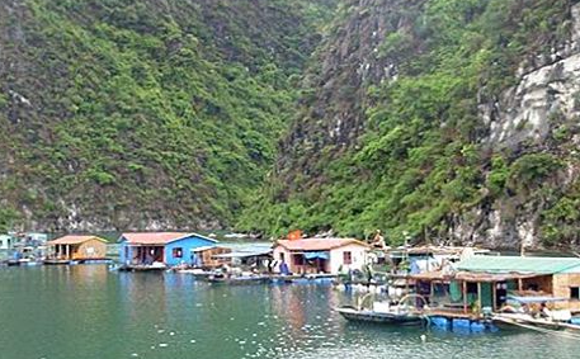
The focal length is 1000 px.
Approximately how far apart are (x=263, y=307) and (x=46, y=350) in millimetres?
18187

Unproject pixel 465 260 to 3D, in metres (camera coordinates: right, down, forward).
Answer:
(9.81, 4.55, 55.87)

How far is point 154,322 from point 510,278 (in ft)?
63.1

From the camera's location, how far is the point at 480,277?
4911 centimetres

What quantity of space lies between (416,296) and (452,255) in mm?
19016

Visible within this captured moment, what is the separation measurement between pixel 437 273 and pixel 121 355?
1869cm

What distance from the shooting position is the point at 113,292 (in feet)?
237

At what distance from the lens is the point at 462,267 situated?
53.3 meters

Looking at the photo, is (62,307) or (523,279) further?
(62,307)

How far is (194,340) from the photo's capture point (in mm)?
47989

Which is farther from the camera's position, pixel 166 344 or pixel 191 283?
pixel 191 283

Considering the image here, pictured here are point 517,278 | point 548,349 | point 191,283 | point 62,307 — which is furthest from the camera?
point 191,283

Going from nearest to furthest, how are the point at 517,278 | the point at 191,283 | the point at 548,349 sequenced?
the point at 548,349, the point at 517,278, the point at 191,283

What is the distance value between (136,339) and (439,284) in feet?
55.7

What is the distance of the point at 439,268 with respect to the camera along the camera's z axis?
205ft

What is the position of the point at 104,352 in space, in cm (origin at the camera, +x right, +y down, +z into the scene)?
(-842, 784, 4498)

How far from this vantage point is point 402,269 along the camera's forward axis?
7103 cm

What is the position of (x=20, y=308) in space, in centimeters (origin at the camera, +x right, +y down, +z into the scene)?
(-1700, 818, 6249)

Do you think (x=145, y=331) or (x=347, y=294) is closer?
(x=145, y=331)

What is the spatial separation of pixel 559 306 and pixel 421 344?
824 cm

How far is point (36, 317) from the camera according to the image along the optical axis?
189 feet

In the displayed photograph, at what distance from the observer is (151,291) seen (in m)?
72.9

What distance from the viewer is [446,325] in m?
48.6
